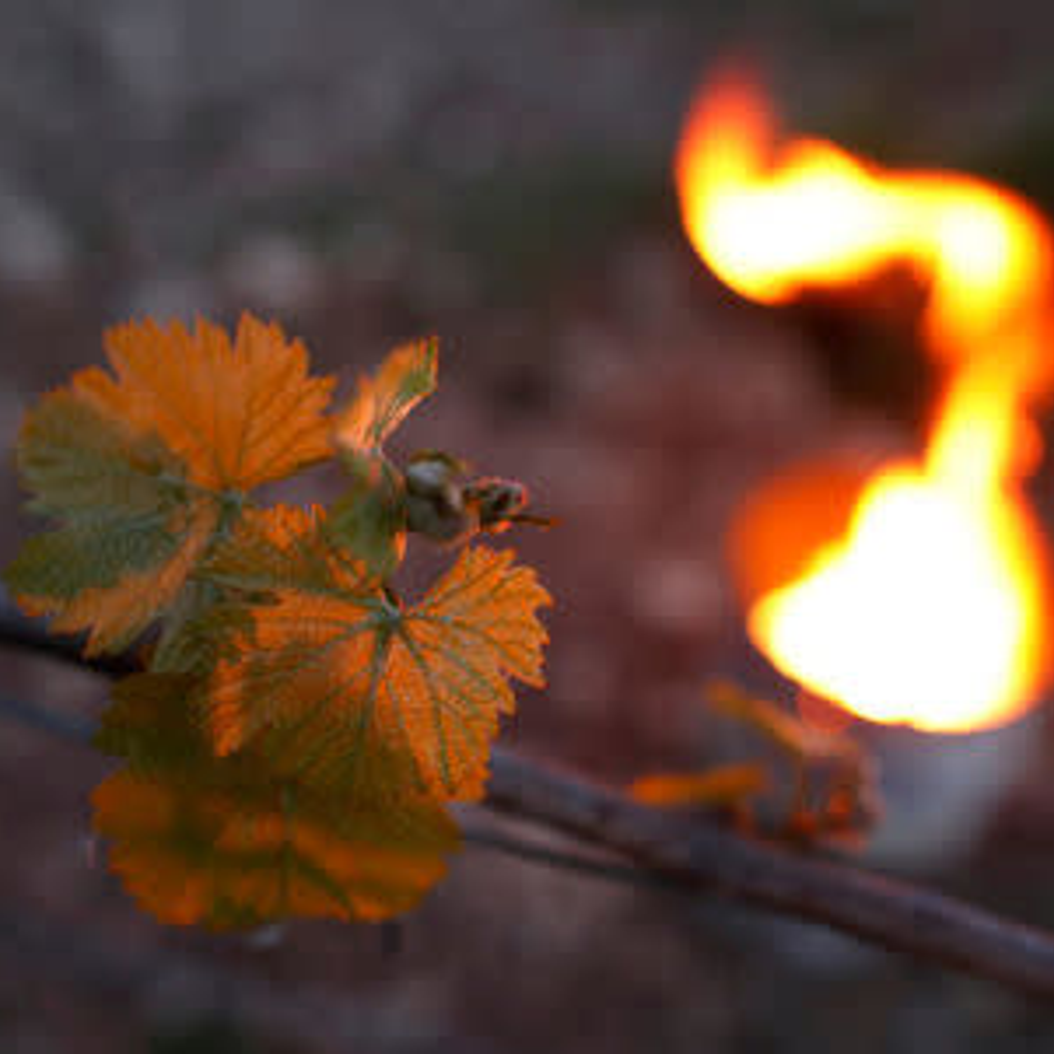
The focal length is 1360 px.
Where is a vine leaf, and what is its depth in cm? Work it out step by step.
Position in the image: (246, 828)
Endpoints: (110, 775), (425, 891)
Span in pixels = √((425 - 110)² + (891 - 775)²) = 336 px
Actual span ≈ 4.5 cm
Distance from the camera = focal length × actual span / span in pixels = 1360 × 4.5 / 336 = 18.2 cm
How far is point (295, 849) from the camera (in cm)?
18.3
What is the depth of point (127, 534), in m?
0.178
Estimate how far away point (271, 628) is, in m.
0.170
